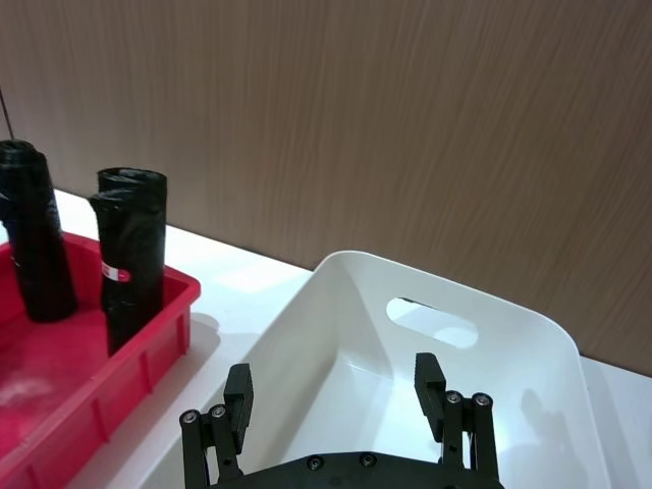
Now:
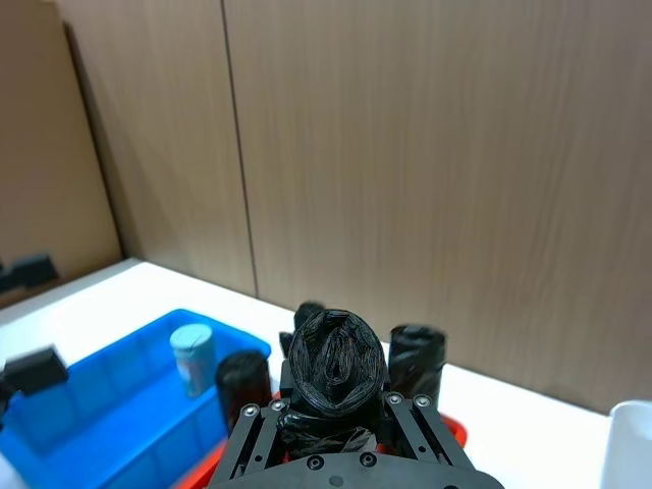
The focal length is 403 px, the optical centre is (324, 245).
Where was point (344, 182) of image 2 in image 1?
[107, 25]
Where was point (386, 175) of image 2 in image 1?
[153, 19]
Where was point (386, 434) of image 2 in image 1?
on the gripper
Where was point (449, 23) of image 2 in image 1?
out of view
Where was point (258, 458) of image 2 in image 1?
on the gripper
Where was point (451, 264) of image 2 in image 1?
[226, 133]
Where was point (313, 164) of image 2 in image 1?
out of view
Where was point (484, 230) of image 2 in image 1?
[255, 94]
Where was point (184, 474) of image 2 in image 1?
out of view
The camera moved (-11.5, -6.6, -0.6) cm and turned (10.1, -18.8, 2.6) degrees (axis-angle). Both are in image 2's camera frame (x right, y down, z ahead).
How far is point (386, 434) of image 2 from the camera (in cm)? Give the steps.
Match in image 1: it moves with the camera, so can't triangulate
Depth by eye ≈ 13.6 cm
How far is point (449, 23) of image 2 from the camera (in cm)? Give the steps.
Match in image 1: out of view, so can't triangulate
Depth by eye ≈ 39.7 cm
